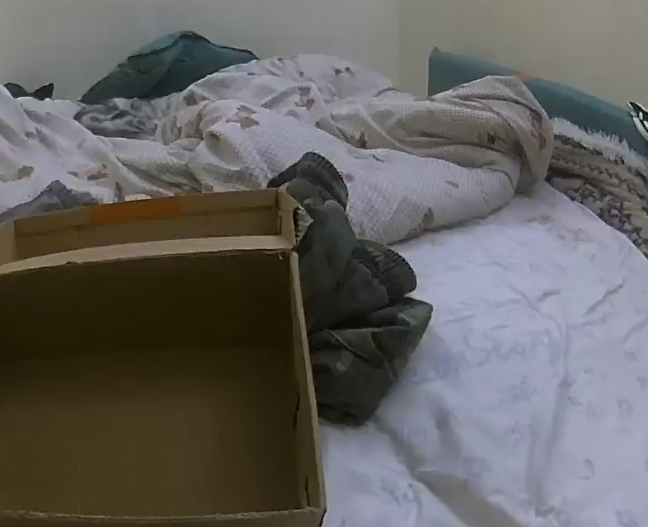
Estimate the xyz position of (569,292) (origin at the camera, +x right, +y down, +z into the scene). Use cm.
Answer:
(33.8, 1.7, 64.1)

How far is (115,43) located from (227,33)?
0.390 m

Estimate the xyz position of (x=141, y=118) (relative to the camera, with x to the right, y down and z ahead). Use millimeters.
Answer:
(-443, -398, 1231)

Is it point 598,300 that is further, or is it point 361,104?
point 361,104

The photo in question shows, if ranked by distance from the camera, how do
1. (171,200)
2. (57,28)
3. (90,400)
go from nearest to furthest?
(90,400) < (171,200) < (57,28)

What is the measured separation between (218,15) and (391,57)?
2.225 feet

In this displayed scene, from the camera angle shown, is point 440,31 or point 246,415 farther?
point 440,31

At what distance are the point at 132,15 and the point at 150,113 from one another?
0.578 meters

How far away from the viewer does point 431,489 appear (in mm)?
350

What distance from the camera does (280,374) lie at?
0.398m

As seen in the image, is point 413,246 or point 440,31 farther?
point 440,31

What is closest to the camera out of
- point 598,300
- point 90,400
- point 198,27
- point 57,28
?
point 90,400

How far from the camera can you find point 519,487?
1.120ft

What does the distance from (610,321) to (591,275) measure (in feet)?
0.416

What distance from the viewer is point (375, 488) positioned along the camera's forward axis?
0.349 metres

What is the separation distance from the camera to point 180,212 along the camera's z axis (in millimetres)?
513

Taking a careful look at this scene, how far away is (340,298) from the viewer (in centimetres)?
43.8

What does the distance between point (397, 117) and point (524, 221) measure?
1.008 feet

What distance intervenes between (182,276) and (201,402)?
0.331 feet

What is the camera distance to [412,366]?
1.509 feet

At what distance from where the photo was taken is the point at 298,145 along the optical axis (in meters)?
0.668

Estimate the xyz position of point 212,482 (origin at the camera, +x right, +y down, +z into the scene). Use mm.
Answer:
(-76, 153, 324)

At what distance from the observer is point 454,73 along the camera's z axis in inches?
60.07
